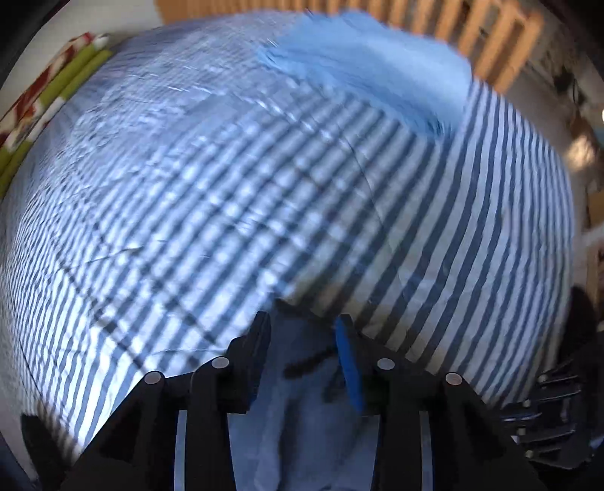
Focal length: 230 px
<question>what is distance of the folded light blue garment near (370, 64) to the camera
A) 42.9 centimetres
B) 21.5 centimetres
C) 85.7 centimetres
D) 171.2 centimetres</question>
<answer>B</answer>
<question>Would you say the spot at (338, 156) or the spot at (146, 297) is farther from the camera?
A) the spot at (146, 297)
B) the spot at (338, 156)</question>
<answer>B</answer>
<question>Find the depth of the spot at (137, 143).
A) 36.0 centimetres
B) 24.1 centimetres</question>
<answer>B</answer>
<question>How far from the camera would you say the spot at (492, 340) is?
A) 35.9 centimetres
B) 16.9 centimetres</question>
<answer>B</answer>
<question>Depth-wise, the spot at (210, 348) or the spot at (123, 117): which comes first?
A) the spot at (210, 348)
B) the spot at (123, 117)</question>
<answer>A</answer>
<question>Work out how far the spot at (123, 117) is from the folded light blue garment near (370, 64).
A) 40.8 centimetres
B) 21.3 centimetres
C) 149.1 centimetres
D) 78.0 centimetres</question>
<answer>A</answer>
